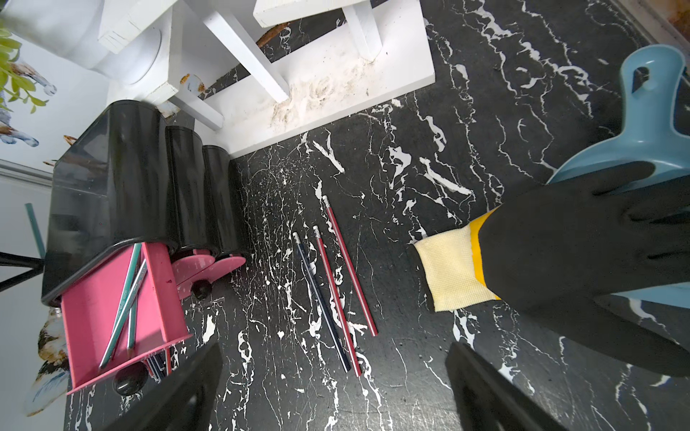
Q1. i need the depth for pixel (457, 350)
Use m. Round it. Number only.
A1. 0.10

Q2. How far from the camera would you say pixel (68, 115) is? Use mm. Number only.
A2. 562

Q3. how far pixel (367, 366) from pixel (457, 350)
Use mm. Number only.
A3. 231

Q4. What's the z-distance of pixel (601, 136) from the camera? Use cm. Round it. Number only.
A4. 24

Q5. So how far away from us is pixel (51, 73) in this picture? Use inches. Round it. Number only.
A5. 19

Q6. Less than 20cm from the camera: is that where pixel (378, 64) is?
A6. no

